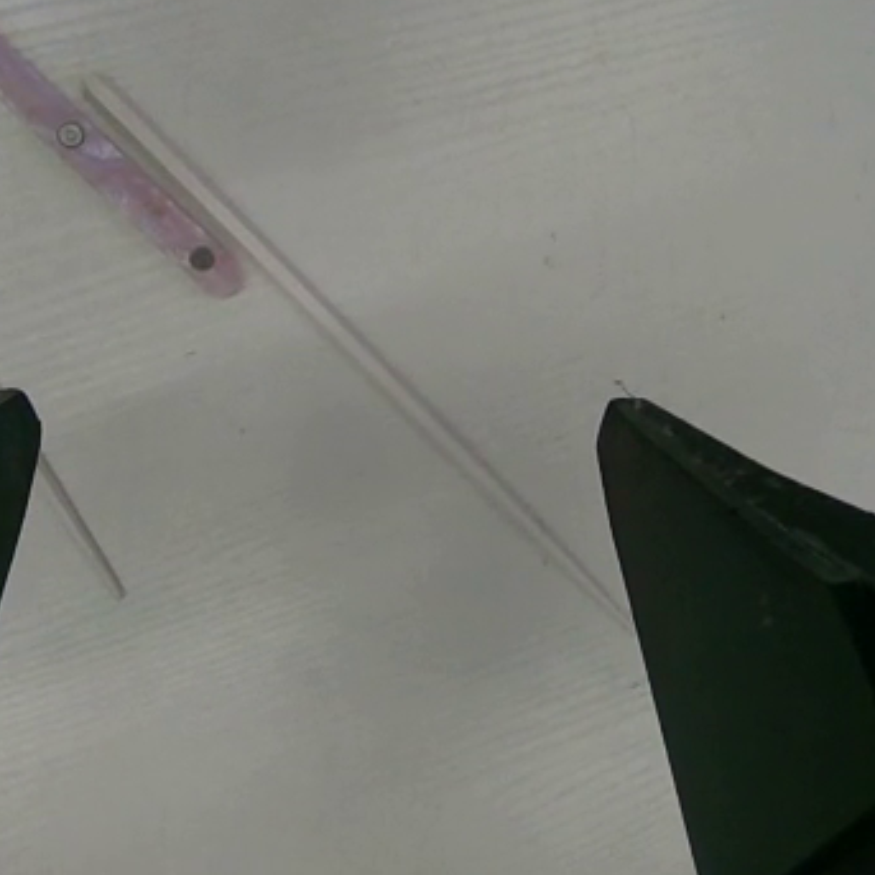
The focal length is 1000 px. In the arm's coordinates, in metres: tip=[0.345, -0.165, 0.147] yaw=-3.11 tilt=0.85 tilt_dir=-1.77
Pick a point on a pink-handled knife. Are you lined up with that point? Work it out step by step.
Pink-handled knife: pixel (62, 131)
Where the gripper would land if lowered straight down: (220, 333)
Offset right in the picture ≈ -0.040 m
Offset up in the picture ≈ 0.053 m
Picture right, in the arm's axes = (cos(yaw), sin(yaw)) = (cos(-3.11), sin(-3.11)) = (-1.000, -0.032)
Picture up, in the arm's axes = (-sin(yaw), cos(yaw)) = (0.032, -1.000)
Move = offset right × picture right + offset up × picture up = -0.040 × (-1.000, -0.032) + 0.053 × (0.032, -1.000) = (0.042, -0.052) m
Goal = tip + move = (0.345, -0.165) + (0.042, -0.052) = (0.387, -0.217) m
Length of the move = √(0.042² + (-0.052)²) = 0.067 m
Lined up (within 0.02 m)? 0.067 ≥ 0.02, so no
